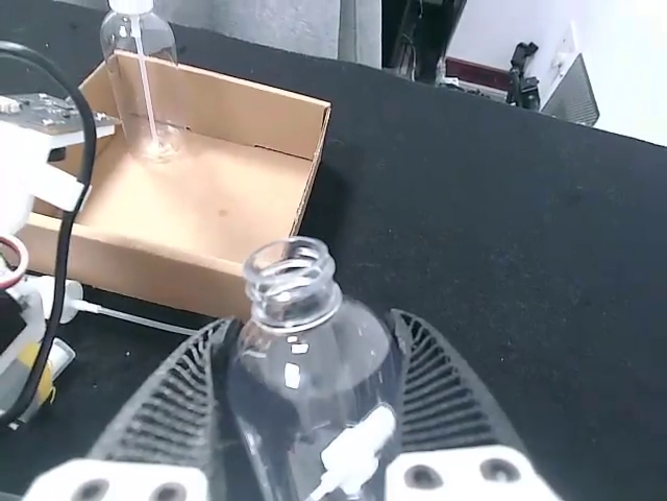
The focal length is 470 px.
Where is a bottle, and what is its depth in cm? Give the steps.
Position in the image: (136, 37)
Edge pixels: (112, 83), (179, 74)
Size in pixels = √((179 - 112)² + (83 - 74)²) = 68 px
Actual size ≈ 4.0 cm
Distance = focal length · actual size / size in pixels = 470 · 4.0 / 68 = 27.6 cm
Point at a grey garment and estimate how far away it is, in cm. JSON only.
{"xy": [325, 28], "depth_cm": 56.7}
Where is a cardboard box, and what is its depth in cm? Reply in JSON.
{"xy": [168, 235], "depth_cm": 29.5}
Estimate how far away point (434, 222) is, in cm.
32.7
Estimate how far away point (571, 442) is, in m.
0.251
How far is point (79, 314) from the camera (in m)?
0.259
